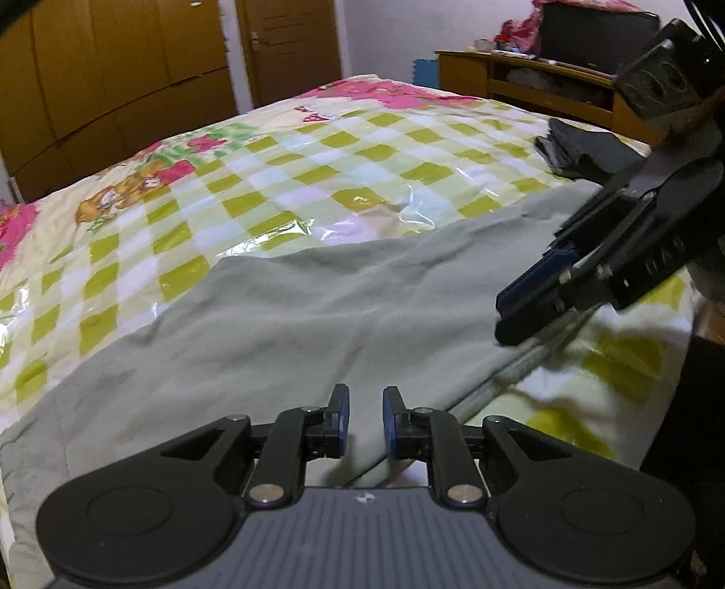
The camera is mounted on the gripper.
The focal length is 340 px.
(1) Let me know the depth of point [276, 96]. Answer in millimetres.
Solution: 2391 millimetres
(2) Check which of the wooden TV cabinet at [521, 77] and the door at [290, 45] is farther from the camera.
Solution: the door
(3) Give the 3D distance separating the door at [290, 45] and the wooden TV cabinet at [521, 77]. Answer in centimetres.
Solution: 210.5 centimetres
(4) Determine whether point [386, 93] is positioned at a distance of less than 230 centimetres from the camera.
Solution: yep
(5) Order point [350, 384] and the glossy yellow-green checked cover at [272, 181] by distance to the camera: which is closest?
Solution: point [350, 384]
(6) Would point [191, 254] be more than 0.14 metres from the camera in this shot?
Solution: yep
